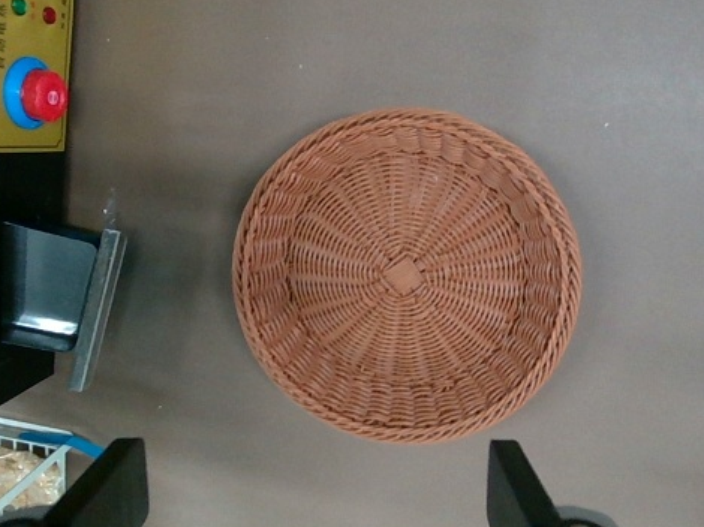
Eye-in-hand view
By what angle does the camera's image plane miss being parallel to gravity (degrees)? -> 73
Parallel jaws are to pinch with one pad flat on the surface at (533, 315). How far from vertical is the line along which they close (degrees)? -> 55
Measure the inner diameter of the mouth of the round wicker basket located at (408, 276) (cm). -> 27
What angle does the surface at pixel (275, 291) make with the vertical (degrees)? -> 34
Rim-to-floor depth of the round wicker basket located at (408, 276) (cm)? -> 4
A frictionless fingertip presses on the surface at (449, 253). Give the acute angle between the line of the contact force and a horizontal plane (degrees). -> 90
